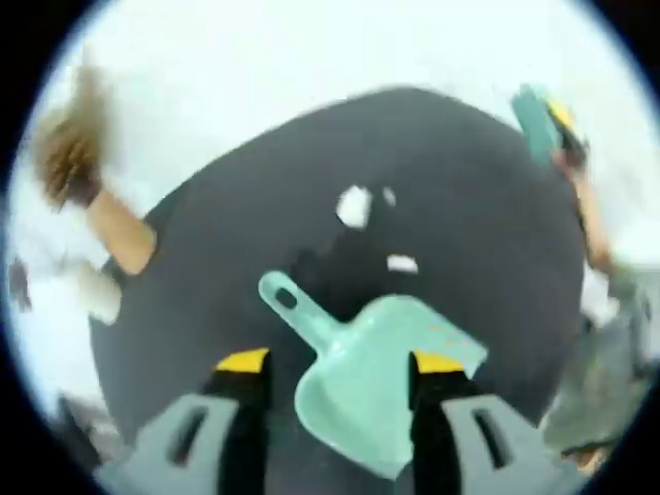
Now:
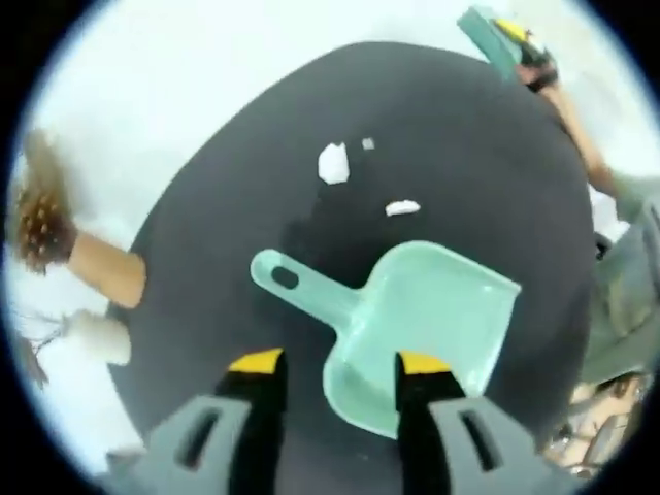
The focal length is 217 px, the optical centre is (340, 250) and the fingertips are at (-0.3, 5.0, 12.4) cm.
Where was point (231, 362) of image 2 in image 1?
[218, 360]
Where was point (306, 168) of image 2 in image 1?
[326, 205]
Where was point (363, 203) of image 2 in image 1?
[367, 248]
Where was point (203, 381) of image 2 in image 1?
[182, 366]
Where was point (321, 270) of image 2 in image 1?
[316, 299]
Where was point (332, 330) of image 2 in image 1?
[314, 351]
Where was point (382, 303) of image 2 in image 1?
[362, 340]
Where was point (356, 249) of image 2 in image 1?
[351, 288]
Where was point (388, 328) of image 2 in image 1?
[363, 362]
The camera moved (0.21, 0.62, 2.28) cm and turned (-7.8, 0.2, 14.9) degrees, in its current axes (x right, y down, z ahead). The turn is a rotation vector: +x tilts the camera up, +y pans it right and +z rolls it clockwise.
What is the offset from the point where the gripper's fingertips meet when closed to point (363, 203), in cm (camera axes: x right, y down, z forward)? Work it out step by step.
Match in image 1: (367, 248)
Lens distortion: too large to triangulate
Depth ≈ 20.2 cm
Right of the camera = (x - centre x) · depth / focal length = (363 - 340) · 20.2 / 217 = 2.1 cm
Down from the camera = (y - centre y) · depth / focal length = (203 - 250) · 20.2 / 217 = -4.4 cm
From the fingertips = (right, down, depth) - fingertips = (2.1, -4.4, 20.2) - (-0.3, 5.0, 12.4) = (2.4, -9.4, 7.8) cm
Would closing now pinch that exact spot? no
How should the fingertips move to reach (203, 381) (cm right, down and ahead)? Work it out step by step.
Match in image 1: (182, 366)
Lens distortion: too large to triangulate
Depth ≈ 15.8 cm
Right of the camera ≈ -14.0 cm
Down from the camera ≈ 13.3 cm
From the fingertips = (right, down, depth) - fingertips = (-14.0, 13.3, 15.8) - (-0.3, 5.0, 12.4) = (-13.7, 8.3, 3.4) cm
Would closing now pinch that exact spot? no
